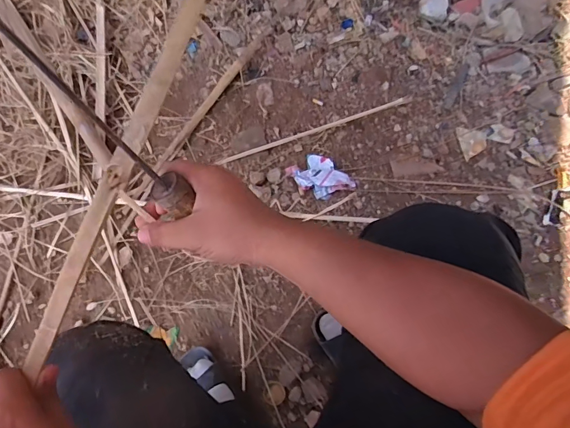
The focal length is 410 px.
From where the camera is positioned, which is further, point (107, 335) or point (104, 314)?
point (104, 314)

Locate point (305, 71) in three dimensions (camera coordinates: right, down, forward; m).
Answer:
(0.047, -0.338, 0.990)

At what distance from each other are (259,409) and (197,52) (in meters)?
0.820

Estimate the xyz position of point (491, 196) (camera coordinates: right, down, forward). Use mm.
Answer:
(423, -36, 870)

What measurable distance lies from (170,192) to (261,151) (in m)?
0.595

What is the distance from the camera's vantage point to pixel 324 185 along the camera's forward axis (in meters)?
0.865

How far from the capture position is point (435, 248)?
0.456m

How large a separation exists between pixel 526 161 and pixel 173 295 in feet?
2.570

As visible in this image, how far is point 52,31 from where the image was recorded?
0.999 m

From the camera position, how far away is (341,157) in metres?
0.920

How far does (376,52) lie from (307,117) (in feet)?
0.786

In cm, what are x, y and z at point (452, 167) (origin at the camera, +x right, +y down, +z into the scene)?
(35.6, -9.8, 89.7)

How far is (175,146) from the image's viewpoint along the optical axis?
900 millimetres

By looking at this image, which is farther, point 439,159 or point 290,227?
point 439,159

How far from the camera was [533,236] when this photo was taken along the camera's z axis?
835 mm

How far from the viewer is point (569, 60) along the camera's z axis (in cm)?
94.9

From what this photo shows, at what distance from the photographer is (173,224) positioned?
0.340 metres

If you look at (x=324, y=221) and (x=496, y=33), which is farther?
(x=496, y=33)

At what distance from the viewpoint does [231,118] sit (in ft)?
3.109

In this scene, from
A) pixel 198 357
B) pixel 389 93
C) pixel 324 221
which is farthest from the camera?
pixel 389 93

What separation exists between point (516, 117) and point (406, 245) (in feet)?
2.087

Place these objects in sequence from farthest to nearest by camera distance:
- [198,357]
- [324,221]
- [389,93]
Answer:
[389,93] > [324,221] > [198,357]

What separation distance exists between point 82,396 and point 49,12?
1015mm
